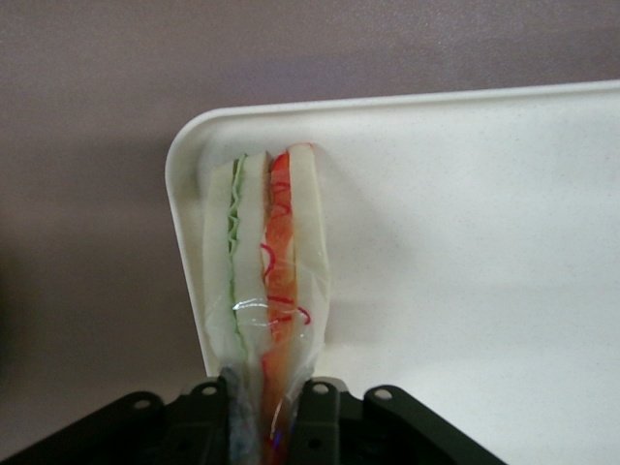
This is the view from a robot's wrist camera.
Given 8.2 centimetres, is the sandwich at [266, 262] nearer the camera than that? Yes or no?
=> No.
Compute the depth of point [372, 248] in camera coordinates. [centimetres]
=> Roughly 19.8 centimetres from the viewpoint.
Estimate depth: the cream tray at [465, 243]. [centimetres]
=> About 19.4 centimetres from the camera.
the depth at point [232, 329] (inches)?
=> About 4.9 inches.
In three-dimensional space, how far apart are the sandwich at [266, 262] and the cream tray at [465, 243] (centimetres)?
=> About 11.3 centimetres, straight-line.
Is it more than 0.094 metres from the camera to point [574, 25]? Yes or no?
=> Yes.
